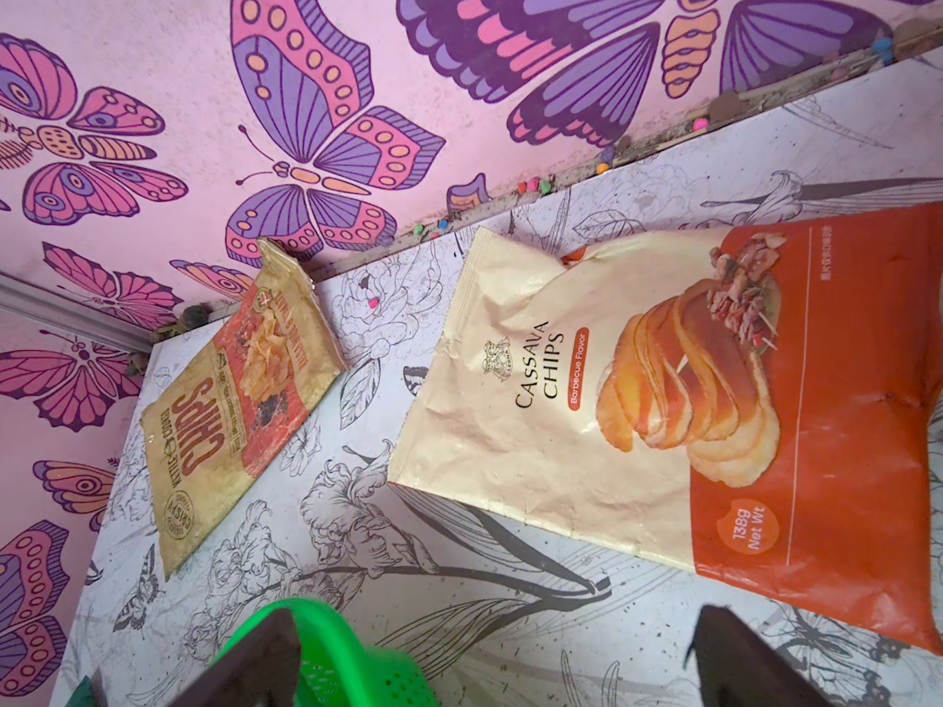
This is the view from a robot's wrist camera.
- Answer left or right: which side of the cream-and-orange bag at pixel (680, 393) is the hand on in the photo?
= left
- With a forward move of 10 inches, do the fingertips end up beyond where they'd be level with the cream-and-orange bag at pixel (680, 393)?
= yes
